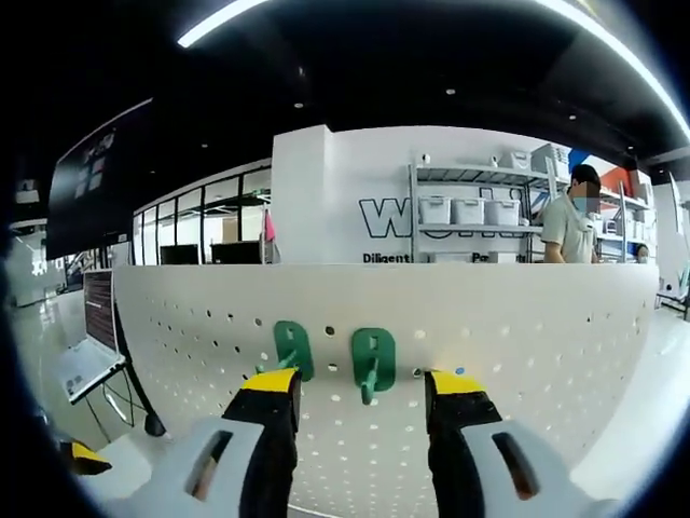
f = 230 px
Which sits further from the lens, the spot at x=278, y=250 or the spot at x=333, y=371?
Answer: The spot at x=278, y=250
Which sits further from the lens, the pegboard at x=518, y=335 or the spot at x=511, y=253?
Answer: The spot at x=511, y=253
Which sits further from the lens, the spot at x=498, y=365 or the spot at x=233, y=167?
Answer: The spot at x=233, y=167
Which sits further from the lens, the spot at x=294, y=403 or the spot at x=534, y=214?
Answer: The spot at x=534, y=214
Tell me how far it is between the spot at x=278, y=250 and the pegboard at x=518, y=335. Roughly is fine.
Answer: 274 cm
